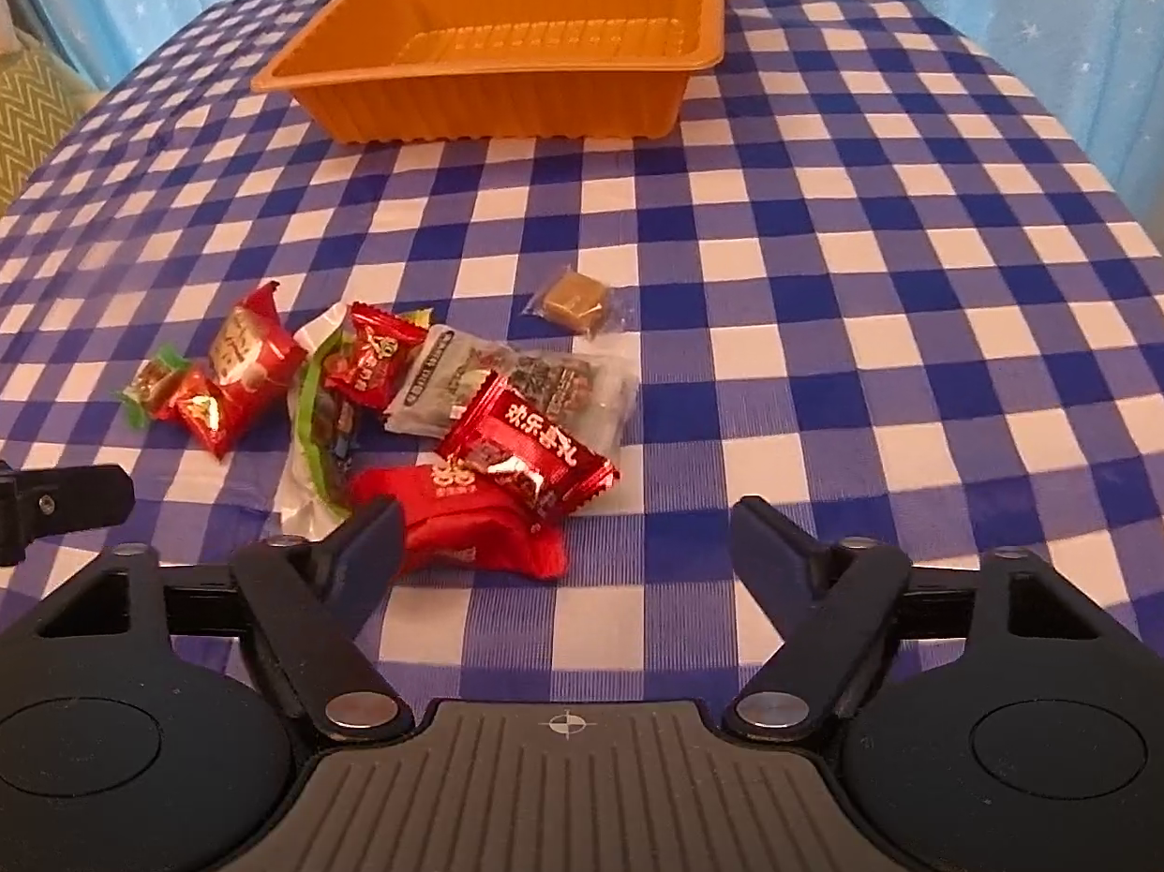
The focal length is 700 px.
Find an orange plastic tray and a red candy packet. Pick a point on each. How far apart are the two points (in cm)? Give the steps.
Orange plastic tray: pixel (555, 36), depth ≈ 48.5 cm
Red candy packet: pixel (502, 437), depth ≈ 22.4 cm
Gap across the image ≈ 25.7 cm
Depth gap = 48.5 - 22.4 = 26.1 cm
Straight-line distance = √(gap across the image² + depth gap²) = √(25.7² + 26.1²) = 36.6 cm
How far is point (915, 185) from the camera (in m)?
0.33
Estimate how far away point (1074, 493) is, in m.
0.20
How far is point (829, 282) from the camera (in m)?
0.29
